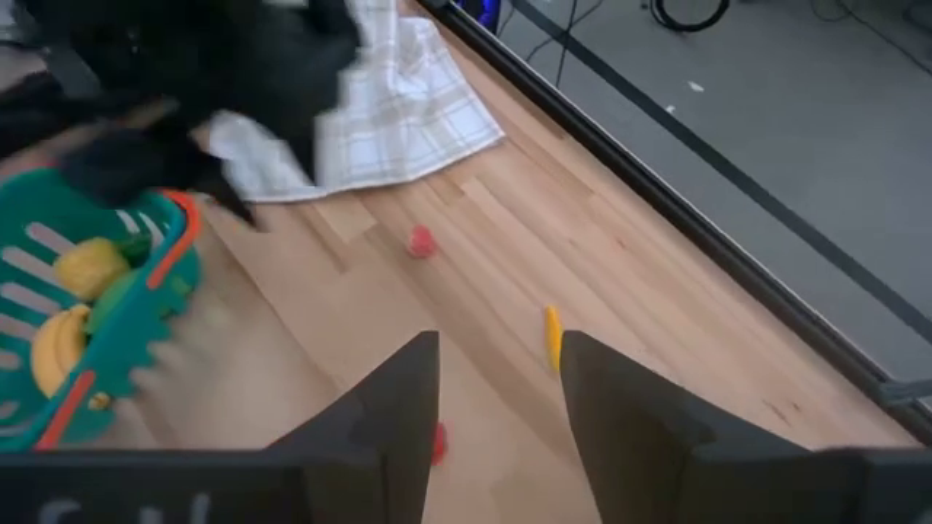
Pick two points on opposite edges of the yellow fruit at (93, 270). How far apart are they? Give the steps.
Physical size ≈ 4.7 cm
Edge pixels: (75, 248), (107, 287)
Size in pixels = √((107 - 75)² + (287 - 248)²) = 50 px
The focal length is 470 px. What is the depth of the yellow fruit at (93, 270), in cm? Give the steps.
Distance = focal length × physical size / size in pixels = 470 × 4.7 / 50 = 44.2 cm
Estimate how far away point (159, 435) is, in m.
0.398
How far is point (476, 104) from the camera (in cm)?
57.1
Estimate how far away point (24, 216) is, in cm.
38.9
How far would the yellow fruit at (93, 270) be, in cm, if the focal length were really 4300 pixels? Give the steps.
Distance = focal length × physical size / size in pixels = 4300 × 4.7 / 50 = 404.2 cm
